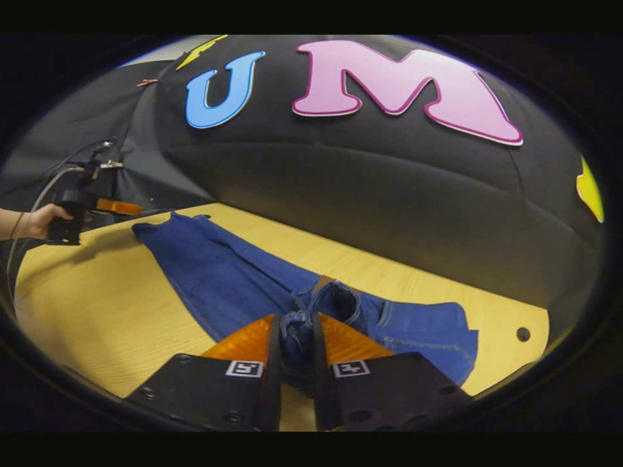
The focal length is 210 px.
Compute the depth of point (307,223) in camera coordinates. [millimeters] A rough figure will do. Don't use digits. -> five hundred eighteen millimetres
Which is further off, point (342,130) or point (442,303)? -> point (342,130)
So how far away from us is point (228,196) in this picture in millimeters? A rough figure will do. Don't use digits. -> six hundred forty-five millimetres
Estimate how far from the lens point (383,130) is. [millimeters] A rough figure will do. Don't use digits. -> two hundred ninety-six millimetres
